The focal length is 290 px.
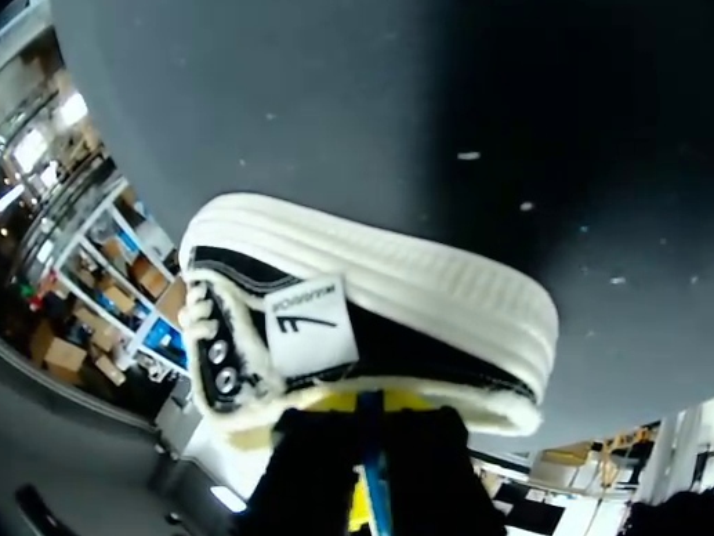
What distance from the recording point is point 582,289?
82 mm

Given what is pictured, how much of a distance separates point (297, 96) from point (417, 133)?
1.72 inches

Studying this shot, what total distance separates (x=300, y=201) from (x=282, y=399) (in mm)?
90

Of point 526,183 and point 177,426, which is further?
point 177,426

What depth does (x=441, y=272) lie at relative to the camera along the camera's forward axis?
10.1cm

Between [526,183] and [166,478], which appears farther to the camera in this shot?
[166,478]

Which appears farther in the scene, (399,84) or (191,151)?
(191,151)

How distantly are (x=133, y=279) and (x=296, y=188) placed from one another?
288.4cm

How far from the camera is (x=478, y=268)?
0.098 metres

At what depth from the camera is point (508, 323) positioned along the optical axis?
0.087 m

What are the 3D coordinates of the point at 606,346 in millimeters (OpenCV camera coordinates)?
(115, 36, 93)

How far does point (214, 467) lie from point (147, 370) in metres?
1.593

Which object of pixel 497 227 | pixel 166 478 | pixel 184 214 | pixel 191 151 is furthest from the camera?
pixel 166 478

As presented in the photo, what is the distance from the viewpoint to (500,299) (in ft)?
0.297

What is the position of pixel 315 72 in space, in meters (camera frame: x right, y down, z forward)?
(-0.013, -0.061, 0.075)

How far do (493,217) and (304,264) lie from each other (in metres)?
0.077

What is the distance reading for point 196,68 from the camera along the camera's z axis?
9.2 centimetres

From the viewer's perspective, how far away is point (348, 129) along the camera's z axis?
0.288 ft

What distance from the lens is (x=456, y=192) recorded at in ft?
0.282

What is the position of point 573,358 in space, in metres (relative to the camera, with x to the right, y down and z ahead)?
(0.112, 0.047, 0.113)

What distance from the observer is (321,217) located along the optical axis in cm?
13.3

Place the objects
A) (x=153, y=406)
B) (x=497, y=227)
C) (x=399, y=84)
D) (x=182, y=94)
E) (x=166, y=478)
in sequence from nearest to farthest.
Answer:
1. (x=399, y=84)
2. (x=497, y=227)
3. (x=182, y=94)
4. (x=166, y=478)
5. (x=153, y=406)

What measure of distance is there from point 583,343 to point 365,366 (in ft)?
0.339
